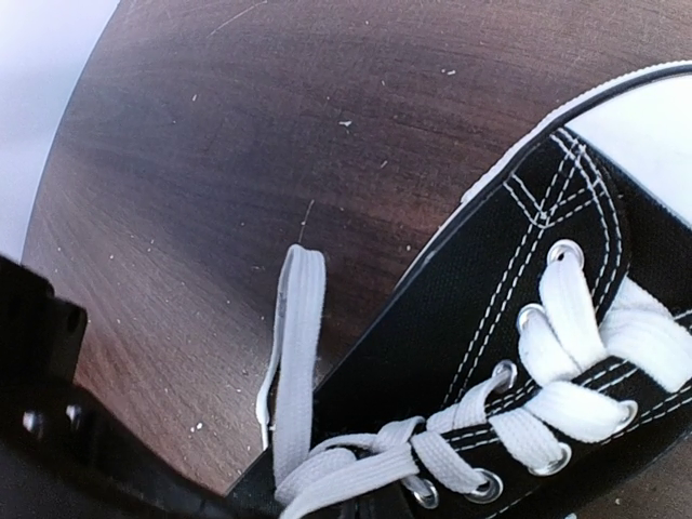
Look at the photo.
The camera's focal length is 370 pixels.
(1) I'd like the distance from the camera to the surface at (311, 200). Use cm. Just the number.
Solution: 14.9
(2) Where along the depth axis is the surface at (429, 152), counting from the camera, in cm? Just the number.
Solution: 12.8
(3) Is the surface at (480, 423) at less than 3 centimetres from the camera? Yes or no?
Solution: No.
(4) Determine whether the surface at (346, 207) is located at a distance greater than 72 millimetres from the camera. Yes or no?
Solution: Yes.
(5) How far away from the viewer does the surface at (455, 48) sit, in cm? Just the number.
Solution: 12.8
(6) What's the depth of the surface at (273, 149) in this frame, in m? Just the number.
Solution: 0.164
